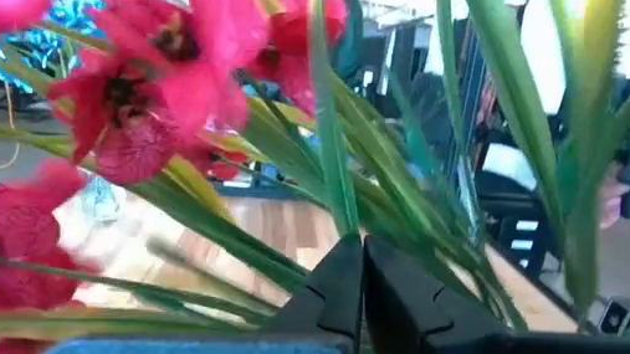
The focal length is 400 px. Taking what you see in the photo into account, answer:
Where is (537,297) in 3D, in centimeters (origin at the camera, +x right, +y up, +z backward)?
(28.3, -15.3, -49.7)

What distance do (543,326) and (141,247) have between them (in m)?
0.500

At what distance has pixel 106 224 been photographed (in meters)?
0.592

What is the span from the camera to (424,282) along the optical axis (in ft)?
0.245

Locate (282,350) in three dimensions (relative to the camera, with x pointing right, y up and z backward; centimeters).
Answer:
(-0.3, -1.5, -3.4)

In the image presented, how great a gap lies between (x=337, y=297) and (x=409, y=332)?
0.043 ft

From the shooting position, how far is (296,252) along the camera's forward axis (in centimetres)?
55.8

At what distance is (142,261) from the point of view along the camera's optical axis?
50.2 centimetres

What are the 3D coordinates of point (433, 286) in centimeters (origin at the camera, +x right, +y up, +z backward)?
(2.2, -2.0, -7.3)

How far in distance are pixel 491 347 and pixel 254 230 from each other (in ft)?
1.945

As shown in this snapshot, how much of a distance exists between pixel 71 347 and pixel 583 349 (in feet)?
0.146

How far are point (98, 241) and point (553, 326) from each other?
57.3cm

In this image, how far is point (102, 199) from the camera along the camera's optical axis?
0.607m

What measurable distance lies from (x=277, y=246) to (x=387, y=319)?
1.660 ft

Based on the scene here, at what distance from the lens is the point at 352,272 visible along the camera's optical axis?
80mm

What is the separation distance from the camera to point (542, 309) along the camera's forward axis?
1.540 ft

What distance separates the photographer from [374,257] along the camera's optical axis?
0.088 meters

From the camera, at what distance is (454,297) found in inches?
2.71
